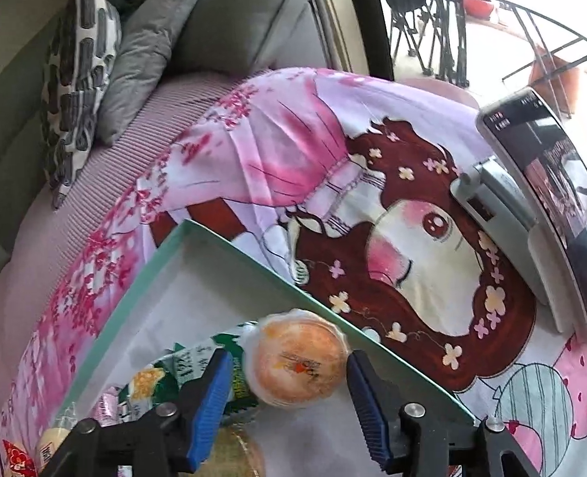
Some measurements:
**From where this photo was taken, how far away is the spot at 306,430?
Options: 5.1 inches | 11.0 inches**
5.1 inches

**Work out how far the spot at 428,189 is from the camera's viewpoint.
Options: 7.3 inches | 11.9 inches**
7.3 inches

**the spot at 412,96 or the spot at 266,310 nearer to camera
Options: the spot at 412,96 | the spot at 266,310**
the spot at 266,310

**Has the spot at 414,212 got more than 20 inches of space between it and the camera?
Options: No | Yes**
No

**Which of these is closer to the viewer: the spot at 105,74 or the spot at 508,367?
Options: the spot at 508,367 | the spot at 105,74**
the spot at 508,367

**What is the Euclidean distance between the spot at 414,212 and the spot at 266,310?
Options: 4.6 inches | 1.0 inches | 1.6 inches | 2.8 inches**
4.6 inches

